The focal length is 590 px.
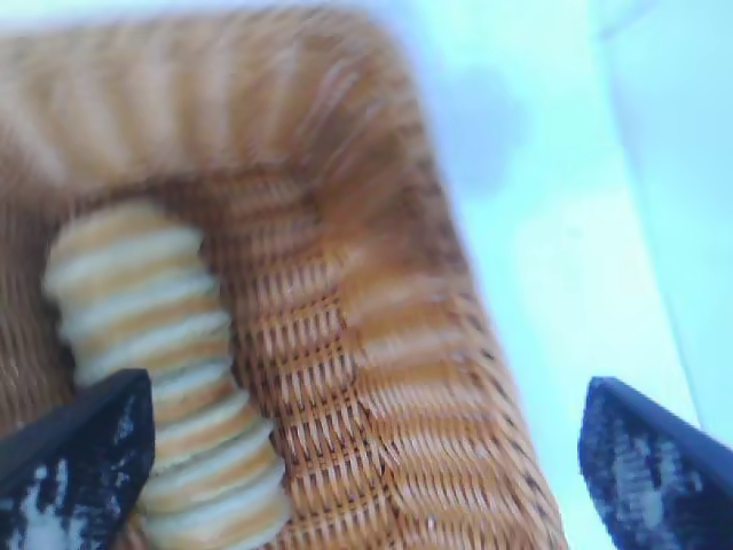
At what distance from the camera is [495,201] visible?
369 mm

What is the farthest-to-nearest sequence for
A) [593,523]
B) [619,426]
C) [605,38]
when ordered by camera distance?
[605,38] → [593,523] → [619,426]

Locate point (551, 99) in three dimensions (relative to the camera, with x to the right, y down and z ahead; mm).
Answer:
(119, -108, 390)

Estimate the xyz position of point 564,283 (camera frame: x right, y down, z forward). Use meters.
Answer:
(0.120, 0.013, 0.365)

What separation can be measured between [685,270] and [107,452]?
35.9 cm

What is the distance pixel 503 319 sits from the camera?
34.9cm

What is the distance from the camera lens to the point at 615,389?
0.365 feet

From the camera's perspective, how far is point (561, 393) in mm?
342

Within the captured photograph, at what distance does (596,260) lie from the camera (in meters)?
0.371

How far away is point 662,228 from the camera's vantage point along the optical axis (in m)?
0.374

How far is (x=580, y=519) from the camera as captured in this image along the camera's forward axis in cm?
32.3

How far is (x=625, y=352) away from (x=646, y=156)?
127 millimetres

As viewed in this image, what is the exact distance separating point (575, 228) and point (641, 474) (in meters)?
0.291

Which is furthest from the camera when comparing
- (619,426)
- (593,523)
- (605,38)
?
(605,38)

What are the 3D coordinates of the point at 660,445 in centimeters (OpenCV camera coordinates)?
(4.6, 2.9, 9.5)

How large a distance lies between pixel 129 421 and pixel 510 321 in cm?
27.3

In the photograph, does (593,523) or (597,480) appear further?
(593,523)

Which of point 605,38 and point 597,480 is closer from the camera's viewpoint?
point 597,480

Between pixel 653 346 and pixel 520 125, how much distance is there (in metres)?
0.161

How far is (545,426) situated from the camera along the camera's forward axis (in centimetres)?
33.3

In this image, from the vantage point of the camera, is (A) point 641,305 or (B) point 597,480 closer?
(B) point 597,480

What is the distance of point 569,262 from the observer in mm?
369

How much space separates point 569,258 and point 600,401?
0.269m
